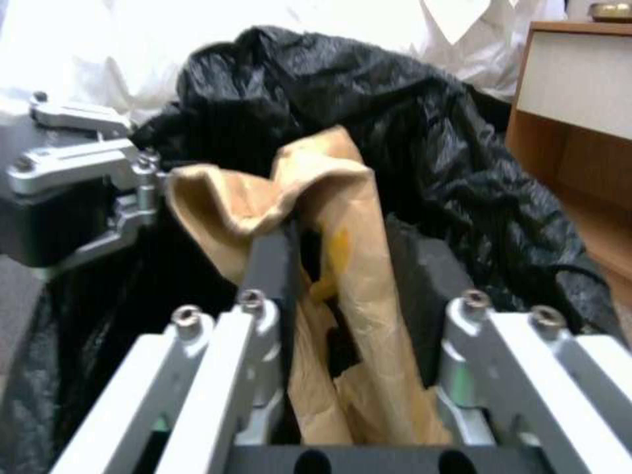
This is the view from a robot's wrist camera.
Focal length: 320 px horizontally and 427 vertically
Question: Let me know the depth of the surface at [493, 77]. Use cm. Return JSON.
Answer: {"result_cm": 88.5}

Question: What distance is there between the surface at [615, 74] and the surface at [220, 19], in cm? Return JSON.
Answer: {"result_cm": 79.8}

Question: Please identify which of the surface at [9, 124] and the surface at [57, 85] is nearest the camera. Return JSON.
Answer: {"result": "surface at [9, 124]"}

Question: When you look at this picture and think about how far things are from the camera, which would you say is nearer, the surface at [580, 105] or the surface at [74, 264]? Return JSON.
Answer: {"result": "surface at [74, 264]"}

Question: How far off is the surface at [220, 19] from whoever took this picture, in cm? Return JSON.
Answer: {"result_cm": 51.8}

